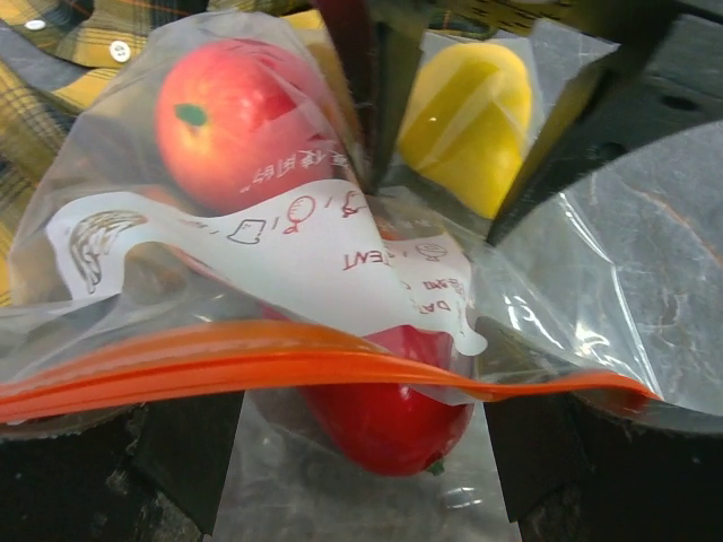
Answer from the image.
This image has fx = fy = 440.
By my estimate, the spot at pixel (255,470) is 0.158m from the camera.
Of the spot at pixel (522,247) and the spot at pixel (251,278), the lower depth value goes to the spot at pixel (251,278).
Of the pair the spot at pixel (170,435) and the spot at pixel (529,180), the one farther out is the spot at pixel (529,180).
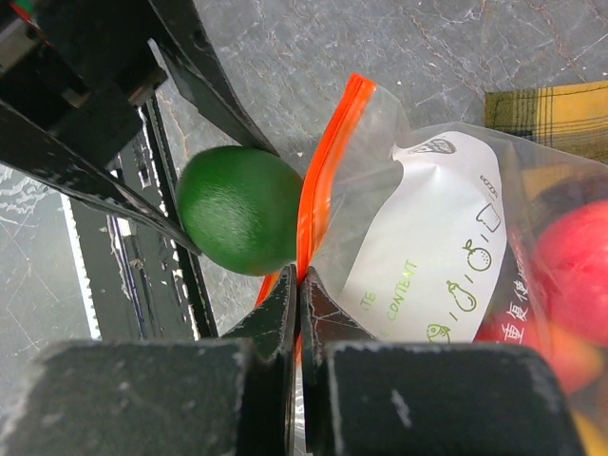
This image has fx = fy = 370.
By my estimate, the spot at pixel (472,293) is 0.138m from the camera.
Of the spot at pixel (286,42) and the spot at pixel (125,202), the lower depth value goes to the spot at pixel (125,202).
Of the pair the spot at pixel (13,183) and the spot at pixel (101,117), the one farther out is the spot at pixel (13,183).
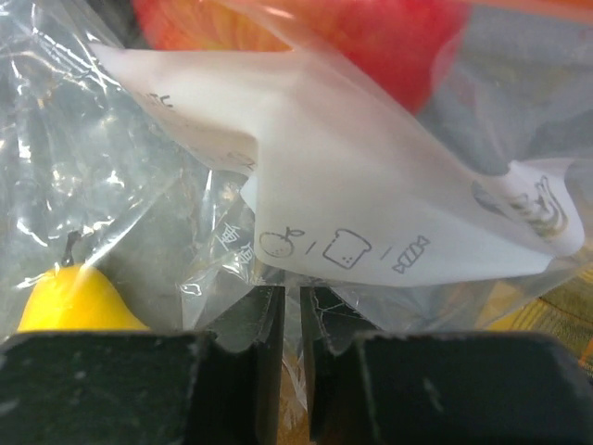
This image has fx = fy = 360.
By my estimate, the spot at pixel (82,202) is 0.174m from the camera.
Of the spot at pixel (329,116) and the spot at pixel (157,138), the lower depth value goes to the spot at pixel (329,116).
Of the pair the spot at pixel (293,173) and the spot at pixel (92,91), the one farther out is the spot at pixel (92,91).
